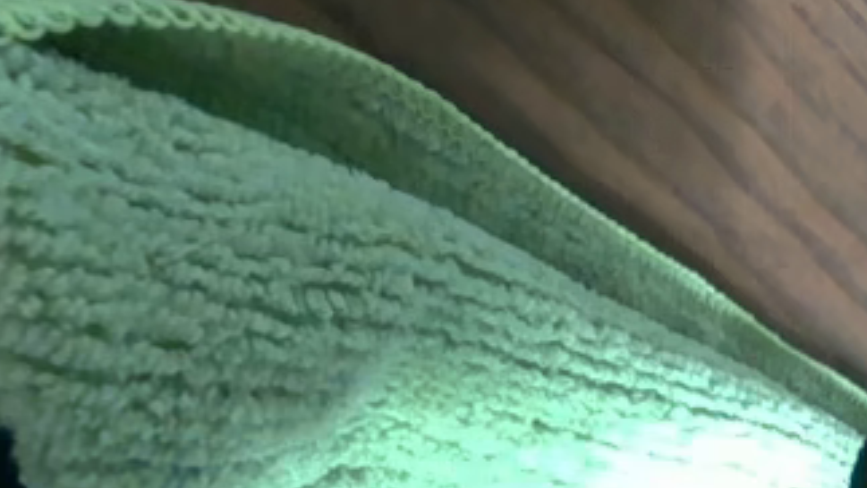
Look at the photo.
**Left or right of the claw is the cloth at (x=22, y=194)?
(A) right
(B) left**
B

